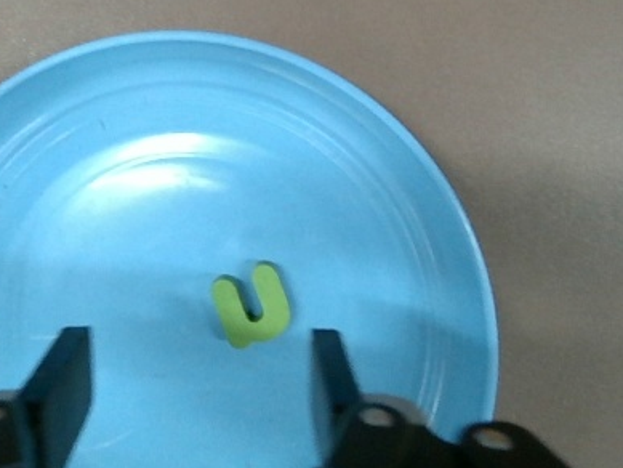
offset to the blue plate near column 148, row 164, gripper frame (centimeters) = left by 2.1, up by 5.1 and forward by 5.5
